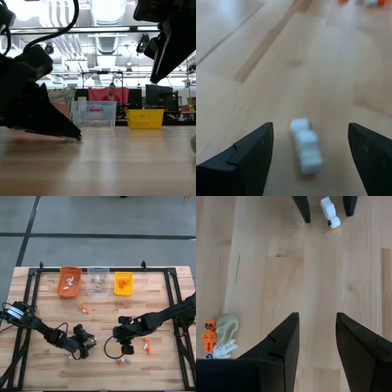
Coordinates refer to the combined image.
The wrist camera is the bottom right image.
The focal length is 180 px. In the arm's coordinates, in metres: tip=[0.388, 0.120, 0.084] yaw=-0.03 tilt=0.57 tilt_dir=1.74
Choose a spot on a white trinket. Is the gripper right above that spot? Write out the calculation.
White trinket: pixel (225, 349)
Going straight down, the gripper lands at: (322, 325)
Error right in the picture: about -0.100 m
Error up in the picture: about -0.026 m
Picture right, in the arm's axes = (cos(yaw), sin(yaw)) = (cos(-0.03), sin(-0.03)) = (1.000, -0.030)
Picture up, in the arm's axes = (-sin(yaw), cos(yaw)) = (0.030, 1.000)
Move = error right * picture right + error up * picture up = -0.100 * (1.000, -0.030) + (-0.026) * (0.030, 1.000) = (-0.101, -0.023) m
New position = tip + move = (0.388, 0.120) + (-0.101, -0.023) = (0.287, 0.097) m
Length of the move = sqrt((-0.101)^2 + (-0.023)^2) = 0.104 m
Lined up (within 0.02 m)? 0.104 >= 0.02, so no
